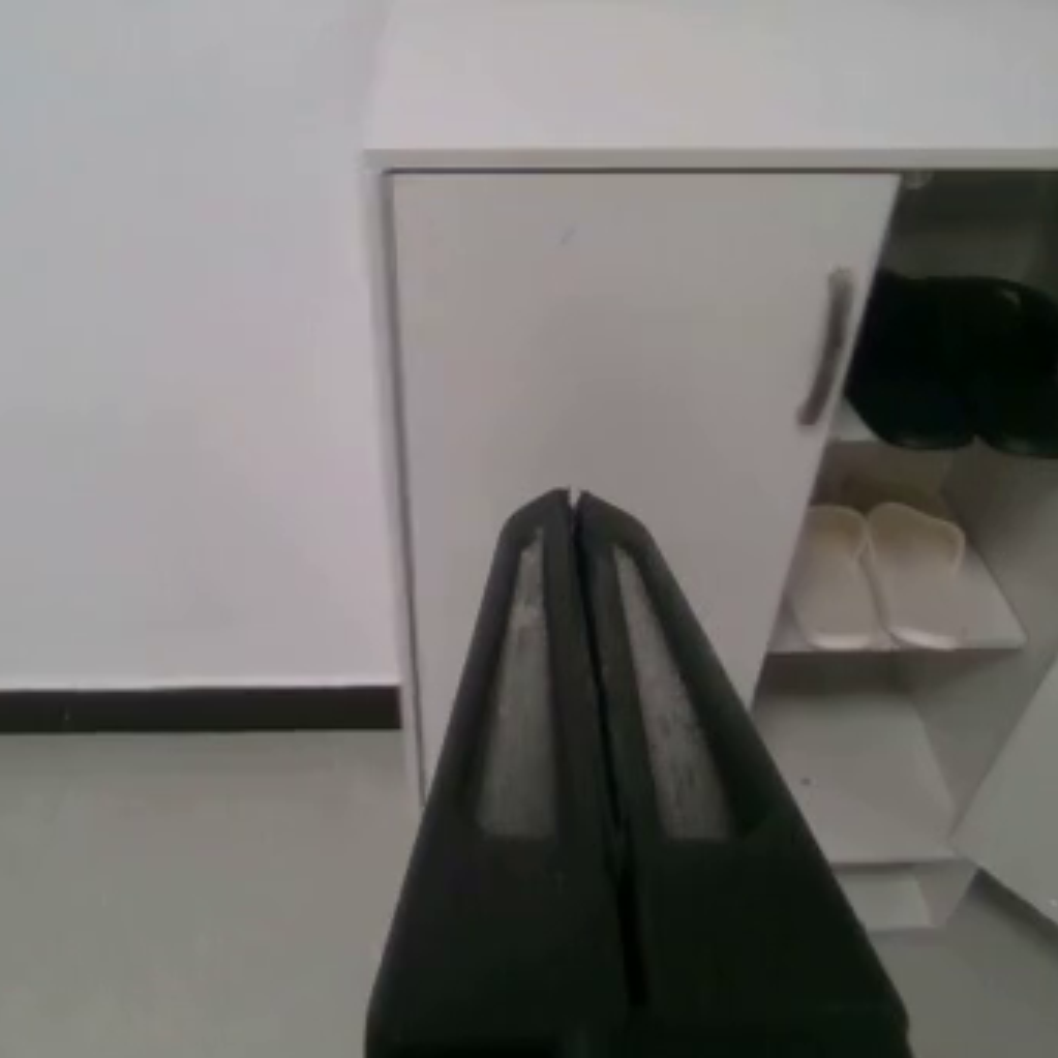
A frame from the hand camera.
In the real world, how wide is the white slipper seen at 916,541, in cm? 8.3 centimetres wide.
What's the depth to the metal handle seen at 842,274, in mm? I'd say 562 millimetres.
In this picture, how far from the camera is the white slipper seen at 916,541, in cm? Roughly 95.9 centimetres from the viewpoint.
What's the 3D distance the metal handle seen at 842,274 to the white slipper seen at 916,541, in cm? Somewhere around 46.9 centimetres.
